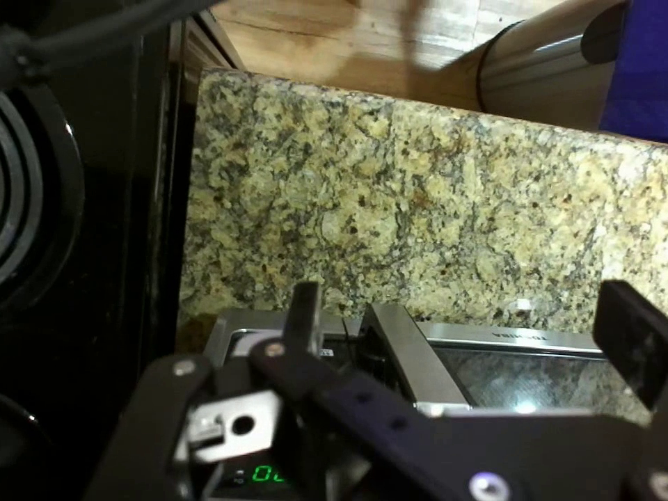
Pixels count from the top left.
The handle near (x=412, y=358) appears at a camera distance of 26.9 centimeters.
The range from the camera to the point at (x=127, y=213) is 36.9 centimeters.
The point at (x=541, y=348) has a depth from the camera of 40.9 centimeters.
